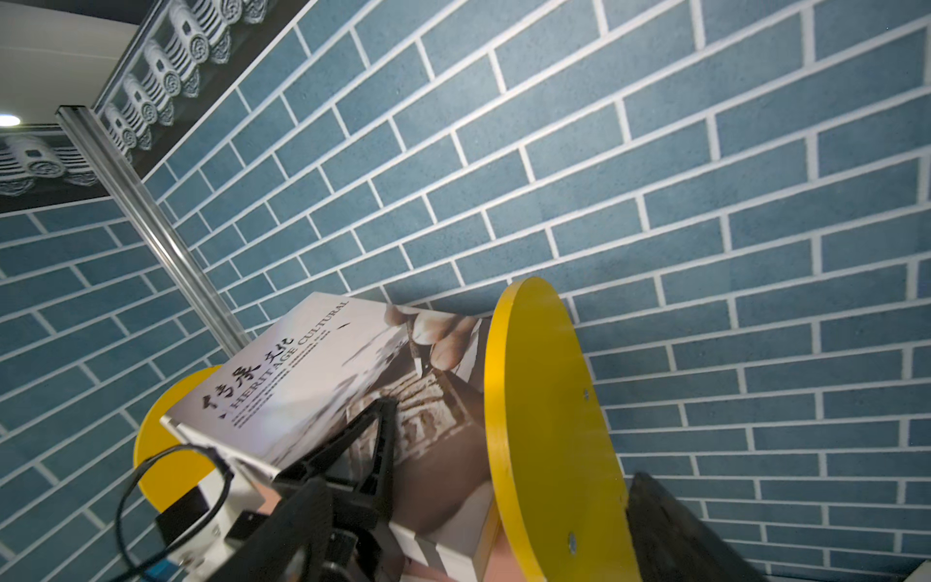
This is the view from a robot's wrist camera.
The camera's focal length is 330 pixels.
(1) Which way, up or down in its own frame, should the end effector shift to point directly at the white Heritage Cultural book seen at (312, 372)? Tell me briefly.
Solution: Go down.
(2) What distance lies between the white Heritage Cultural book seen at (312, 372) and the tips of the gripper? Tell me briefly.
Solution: 22.1 cm away.
